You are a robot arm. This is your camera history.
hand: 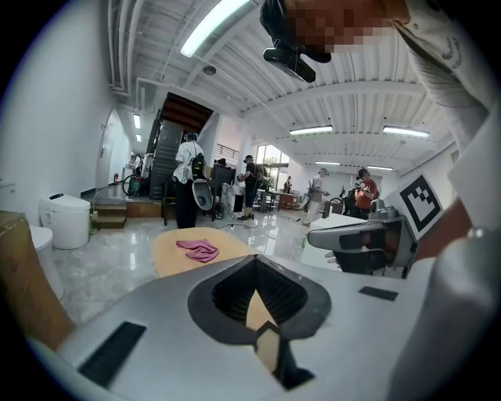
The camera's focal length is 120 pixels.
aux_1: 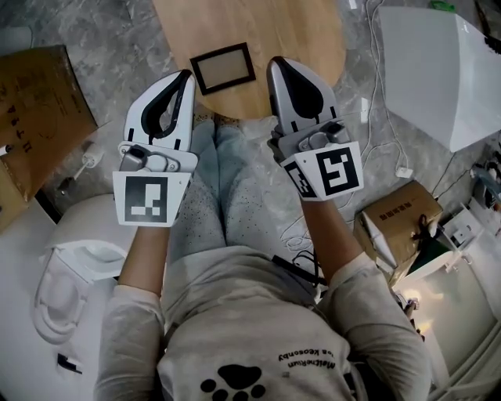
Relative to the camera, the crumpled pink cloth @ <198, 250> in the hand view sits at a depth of 0.52 meters.
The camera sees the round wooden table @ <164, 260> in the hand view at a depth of 0.41 meters.
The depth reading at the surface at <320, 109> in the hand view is 2.12 meters.
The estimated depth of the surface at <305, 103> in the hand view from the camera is 2.10 meters.
